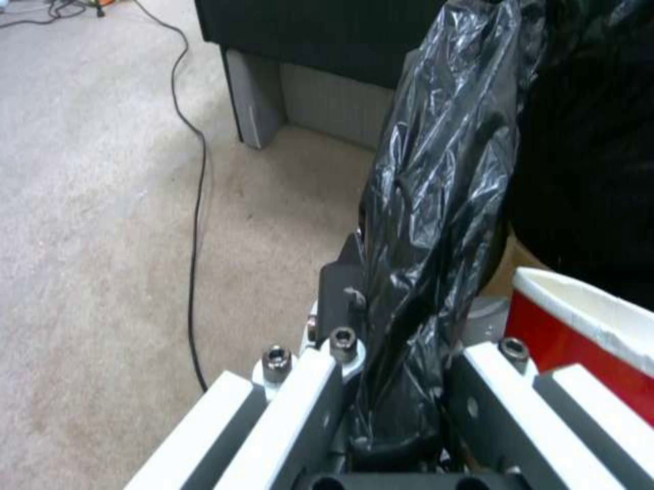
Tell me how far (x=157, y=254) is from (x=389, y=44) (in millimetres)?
498

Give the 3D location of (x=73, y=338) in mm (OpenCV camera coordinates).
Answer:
(-408, 109, 540)

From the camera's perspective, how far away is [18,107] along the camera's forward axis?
1.01 meters

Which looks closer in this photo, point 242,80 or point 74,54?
point 242,80

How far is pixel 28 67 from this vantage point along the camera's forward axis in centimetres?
119.4

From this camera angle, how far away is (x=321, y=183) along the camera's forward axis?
73.5 cm

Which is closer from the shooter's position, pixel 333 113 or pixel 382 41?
pixel 382 41

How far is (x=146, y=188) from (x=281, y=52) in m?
0.39

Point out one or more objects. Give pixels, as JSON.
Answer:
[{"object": "black bag", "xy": [437, 205]}]

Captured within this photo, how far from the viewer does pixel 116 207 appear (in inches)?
28.50

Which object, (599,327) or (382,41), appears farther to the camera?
(382,41)

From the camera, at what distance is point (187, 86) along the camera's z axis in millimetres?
1035

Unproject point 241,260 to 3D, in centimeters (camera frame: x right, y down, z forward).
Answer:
(-15.4, 1.6, 62.0)

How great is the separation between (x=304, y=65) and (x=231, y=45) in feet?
0.58

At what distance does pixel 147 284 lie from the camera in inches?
23.60

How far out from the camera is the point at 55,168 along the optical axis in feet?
2.69

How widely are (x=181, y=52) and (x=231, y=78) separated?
59.5cm

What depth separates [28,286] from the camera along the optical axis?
1.981 feet
